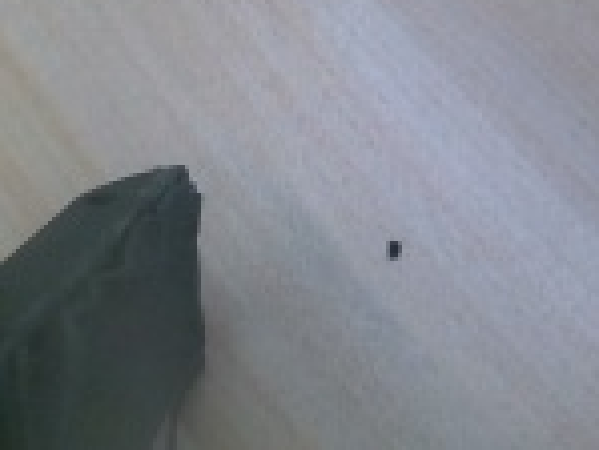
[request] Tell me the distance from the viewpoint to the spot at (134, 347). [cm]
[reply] 8.2 cm.
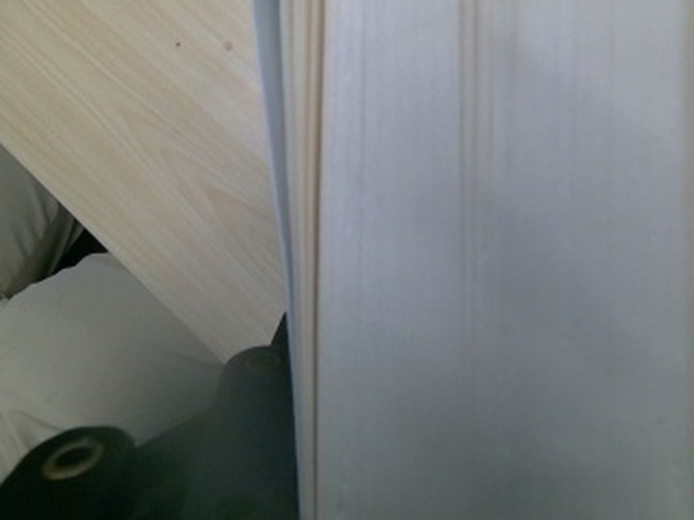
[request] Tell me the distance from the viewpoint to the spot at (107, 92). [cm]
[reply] 33.0 cm.
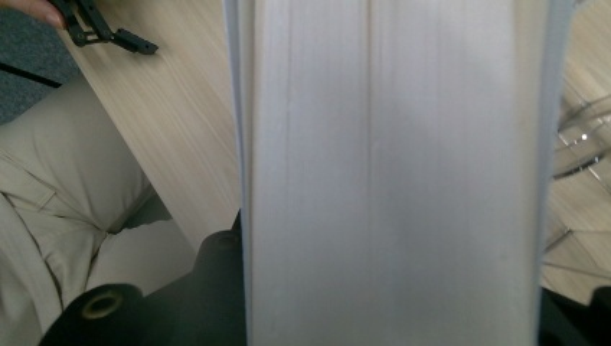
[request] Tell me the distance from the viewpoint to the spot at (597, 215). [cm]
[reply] 28.9 cm.
